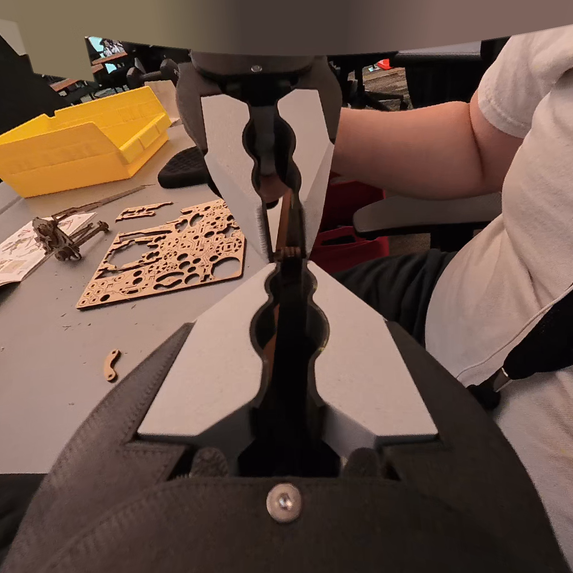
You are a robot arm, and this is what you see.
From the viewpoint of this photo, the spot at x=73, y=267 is 15.3in away.
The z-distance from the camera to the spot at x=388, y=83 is 102.5in.
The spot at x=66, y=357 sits 10.9in from the camera.
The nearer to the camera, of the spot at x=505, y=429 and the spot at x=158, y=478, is the spot at x=158, y=478.
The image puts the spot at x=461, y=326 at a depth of 8.9in.
